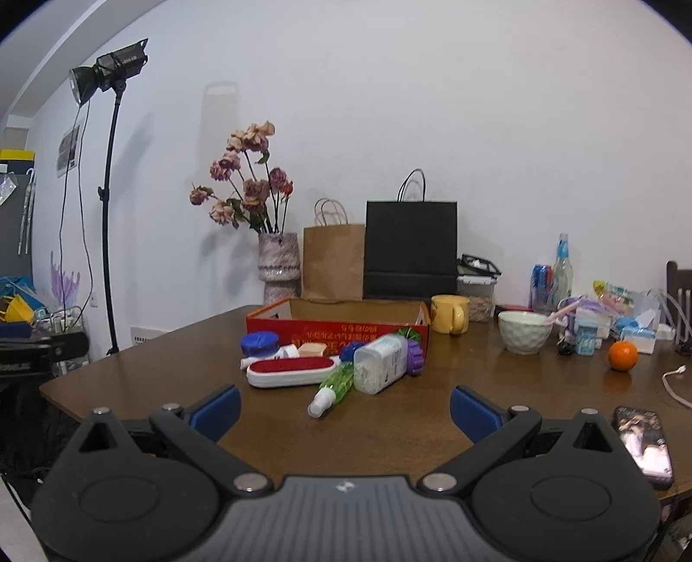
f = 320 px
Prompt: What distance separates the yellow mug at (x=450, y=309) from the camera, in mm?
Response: approx. 702 mm

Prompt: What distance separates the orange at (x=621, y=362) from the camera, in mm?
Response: approx. 420 mm

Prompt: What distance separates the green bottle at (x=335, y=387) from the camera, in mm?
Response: approx. 396 mm

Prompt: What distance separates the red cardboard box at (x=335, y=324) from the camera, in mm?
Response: approx. 540 mm

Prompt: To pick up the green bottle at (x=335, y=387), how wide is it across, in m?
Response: approx. 0.033 m

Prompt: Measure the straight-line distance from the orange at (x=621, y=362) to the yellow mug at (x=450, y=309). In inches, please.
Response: approx. 15.7 in

